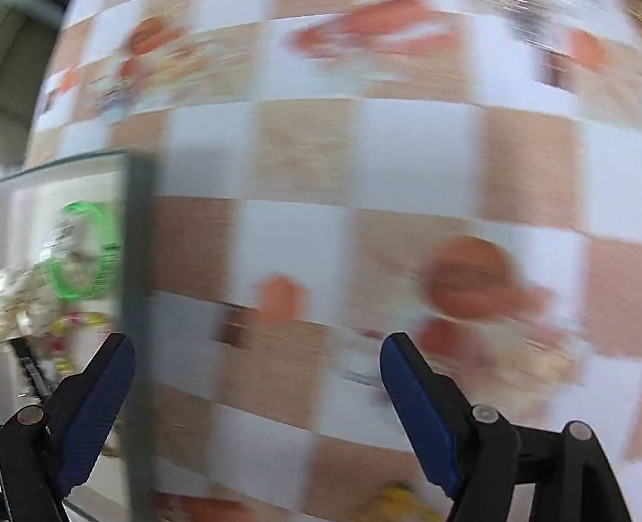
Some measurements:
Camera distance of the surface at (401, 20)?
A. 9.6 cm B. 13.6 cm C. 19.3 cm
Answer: C
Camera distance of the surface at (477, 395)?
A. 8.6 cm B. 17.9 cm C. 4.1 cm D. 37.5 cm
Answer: B
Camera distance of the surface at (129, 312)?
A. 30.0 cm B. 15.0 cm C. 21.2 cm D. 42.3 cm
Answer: C
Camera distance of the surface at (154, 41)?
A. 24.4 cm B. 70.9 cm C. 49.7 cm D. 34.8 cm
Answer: A
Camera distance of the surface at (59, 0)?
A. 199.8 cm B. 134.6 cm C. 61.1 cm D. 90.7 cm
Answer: C
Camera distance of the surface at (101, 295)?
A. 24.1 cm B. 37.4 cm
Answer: A
